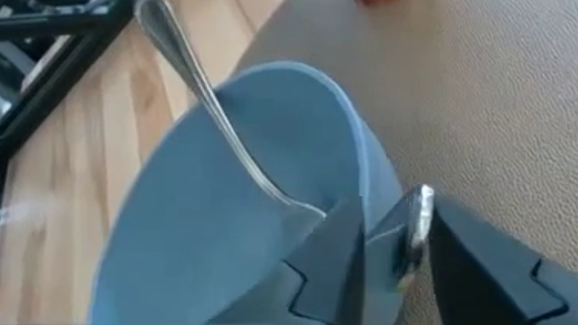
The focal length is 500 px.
Counting only the direction the gripper points, the blue bowl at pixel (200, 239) is ahead of the jaw tips by 11.7 cm.
The blue bowl is positioned to the gripper's left.
